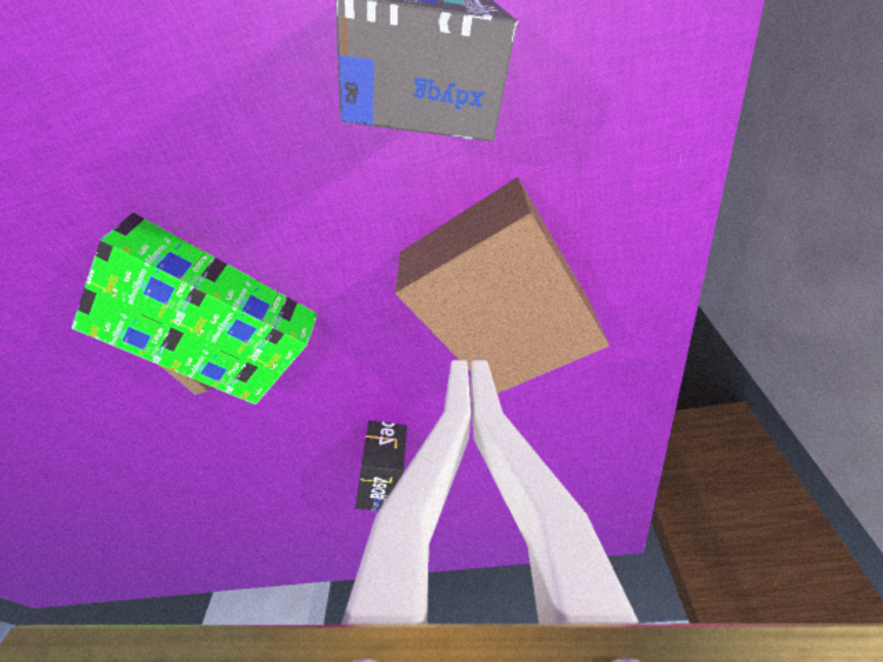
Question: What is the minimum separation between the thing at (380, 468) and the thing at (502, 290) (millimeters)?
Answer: 138

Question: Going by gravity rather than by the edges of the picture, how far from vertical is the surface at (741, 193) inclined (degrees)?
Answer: 0

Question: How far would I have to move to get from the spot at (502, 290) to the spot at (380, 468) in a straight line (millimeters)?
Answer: 237

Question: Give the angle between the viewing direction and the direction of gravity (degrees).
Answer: 42

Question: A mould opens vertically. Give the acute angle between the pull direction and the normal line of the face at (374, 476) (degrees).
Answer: 0

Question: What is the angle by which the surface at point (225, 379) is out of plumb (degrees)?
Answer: 90

